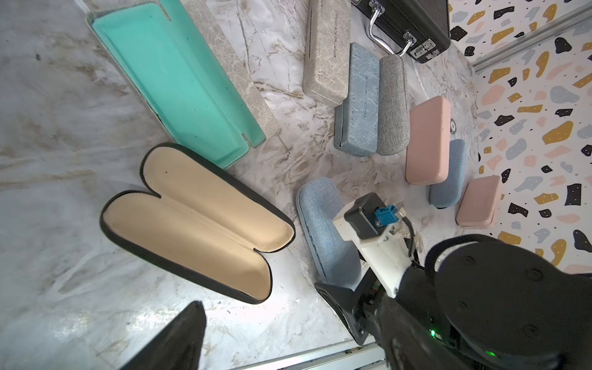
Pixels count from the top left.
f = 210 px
[INFO] offset from gripper axis to the teal case at (155,43) (m; count right and down as positive): [-0.137, -0.119]
[INFO] remaining stroke from fingertips to the teal case at (155,43) (m): 0.186
